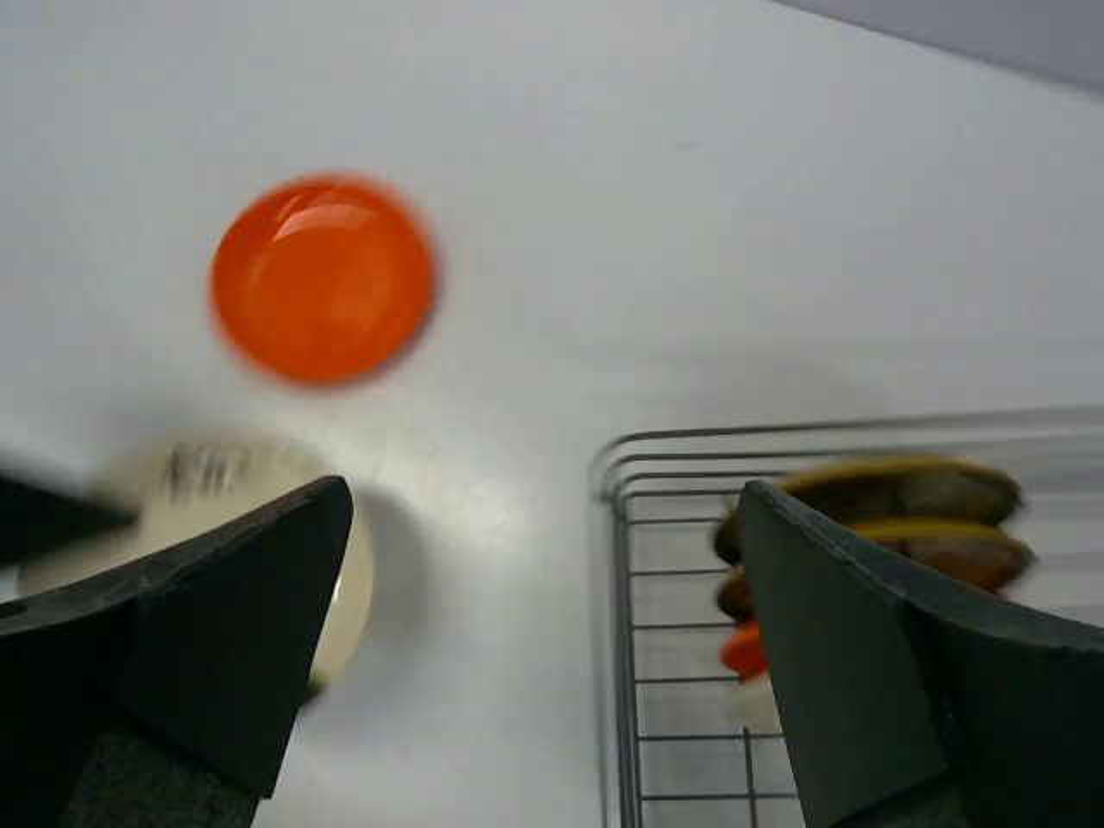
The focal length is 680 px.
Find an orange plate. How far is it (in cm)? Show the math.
Pixel: (323, 268)
Opposite edges: (239, 345), (406, 212)
Size in pixels = √((406 - 239)² + (345 - 212)²) = 213 px
Actual size ≈ 14.1 cm
Depth = focal length × actual size / size in pixels = 680 × 14.1 / 213 = 45.0 cm
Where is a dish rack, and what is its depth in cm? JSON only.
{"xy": [687, 766], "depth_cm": 39.0}
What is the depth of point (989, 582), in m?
0.307
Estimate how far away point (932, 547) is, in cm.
29.0
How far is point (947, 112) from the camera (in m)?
0.506
